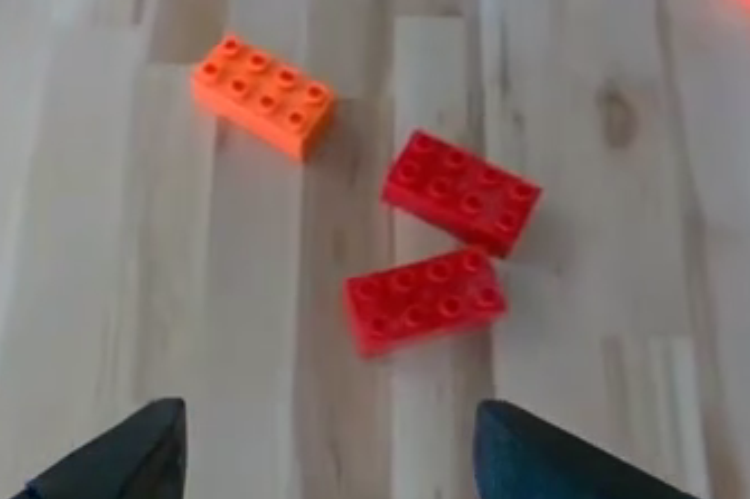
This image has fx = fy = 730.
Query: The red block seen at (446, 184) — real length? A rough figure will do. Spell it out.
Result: six centimetres
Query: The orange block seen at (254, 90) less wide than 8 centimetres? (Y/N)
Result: Y
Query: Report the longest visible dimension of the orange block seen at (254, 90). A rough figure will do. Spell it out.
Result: seven centimetres
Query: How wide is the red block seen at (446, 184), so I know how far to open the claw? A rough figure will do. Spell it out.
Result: four centimetres
